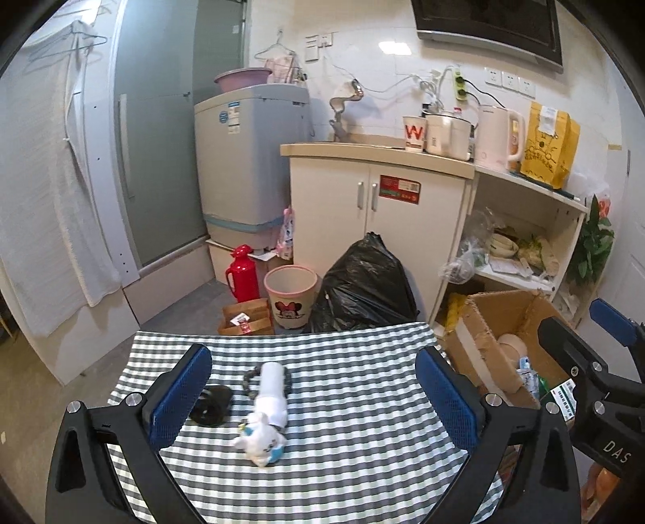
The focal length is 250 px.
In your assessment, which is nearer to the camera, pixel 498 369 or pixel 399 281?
pixel 498 369

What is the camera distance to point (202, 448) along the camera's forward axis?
0.803ft

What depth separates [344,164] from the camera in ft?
2.75

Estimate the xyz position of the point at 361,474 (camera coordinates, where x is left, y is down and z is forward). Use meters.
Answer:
(-0.058, 0.236, 0.224)

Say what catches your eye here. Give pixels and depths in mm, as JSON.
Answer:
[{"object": "small white plush toy", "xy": [260, 439], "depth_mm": 223}, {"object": "white bottle", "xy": [272, 393], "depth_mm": 290}]

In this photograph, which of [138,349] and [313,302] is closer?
[138,349]

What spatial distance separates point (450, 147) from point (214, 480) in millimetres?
972

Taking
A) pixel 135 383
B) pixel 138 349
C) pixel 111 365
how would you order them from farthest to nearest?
pixel 111 365 > pixel 138 349 > pixel 135 383

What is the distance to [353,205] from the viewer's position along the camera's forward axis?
902mm

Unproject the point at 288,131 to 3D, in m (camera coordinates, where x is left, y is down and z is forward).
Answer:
(0.115, -0.675, 1.009)

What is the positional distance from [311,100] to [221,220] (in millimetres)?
831

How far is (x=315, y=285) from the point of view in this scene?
1073mm

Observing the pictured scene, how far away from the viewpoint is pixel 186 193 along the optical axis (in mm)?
1173

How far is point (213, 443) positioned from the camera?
0.828 feet

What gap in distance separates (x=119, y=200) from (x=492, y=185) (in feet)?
5.67

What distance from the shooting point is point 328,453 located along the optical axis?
25.3cm

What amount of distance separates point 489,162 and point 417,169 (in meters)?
0.28

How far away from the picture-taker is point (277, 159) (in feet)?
3.33
